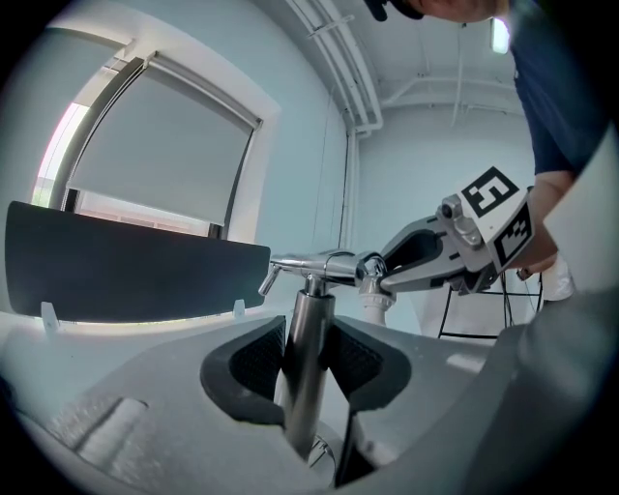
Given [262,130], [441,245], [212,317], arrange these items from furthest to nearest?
[262,130]
[212,317]
[441,245]

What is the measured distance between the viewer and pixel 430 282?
132 millimetres

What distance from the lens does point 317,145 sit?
100.5 cm

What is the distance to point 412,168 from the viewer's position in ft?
4.87

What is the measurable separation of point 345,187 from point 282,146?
1.03m

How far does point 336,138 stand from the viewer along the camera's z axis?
1.31 meters

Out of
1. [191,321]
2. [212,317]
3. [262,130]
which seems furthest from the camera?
[262,130]

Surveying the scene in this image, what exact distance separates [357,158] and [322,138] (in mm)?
840

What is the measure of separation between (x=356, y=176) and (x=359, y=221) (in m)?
0.55

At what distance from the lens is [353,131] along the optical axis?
1.57 m

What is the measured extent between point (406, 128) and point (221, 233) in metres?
2.63

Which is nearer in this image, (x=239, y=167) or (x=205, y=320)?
(x=205, y=320)

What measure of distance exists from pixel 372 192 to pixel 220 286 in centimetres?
186.0

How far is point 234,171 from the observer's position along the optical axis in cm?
68.7

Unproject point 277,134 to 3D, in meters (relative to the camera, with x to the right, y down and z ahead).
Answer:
(-0.164, -0.580, 0.641)

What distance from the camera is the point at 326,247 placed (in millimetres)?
1228

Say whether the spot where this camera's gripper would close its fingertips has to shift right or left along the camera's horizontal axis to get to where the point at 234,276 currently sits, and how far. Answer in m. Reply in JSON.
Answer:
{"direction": "left", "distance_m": 0.250}

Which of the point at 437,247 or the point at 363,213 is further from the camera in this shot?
the point at 363,213

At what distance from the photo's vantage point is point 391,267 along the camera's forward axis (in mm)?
198

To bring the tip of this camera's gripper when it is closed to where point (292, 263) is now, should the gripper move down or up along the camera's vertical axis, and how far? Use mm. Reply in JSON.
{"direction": "up", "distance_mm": 42}

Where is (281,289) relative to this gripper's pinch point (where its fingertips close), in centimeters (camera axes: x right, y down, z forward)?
(-14.9, 17.5, 63.4)

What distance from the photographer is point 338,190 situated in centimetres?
139.4

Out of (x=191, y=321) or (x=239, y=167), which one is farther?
(x=239, y=167)

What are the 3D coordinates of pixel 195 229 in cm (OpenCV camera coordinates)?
(-57.7, -8.5, 63.5)

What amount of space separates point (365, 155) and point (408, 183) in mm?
718

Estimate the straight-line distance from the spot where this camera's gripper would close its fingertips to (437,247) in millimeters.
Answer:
158

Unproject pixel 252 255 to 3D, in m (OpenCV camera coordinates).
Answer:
(-0.197, 0.034, 0.496)
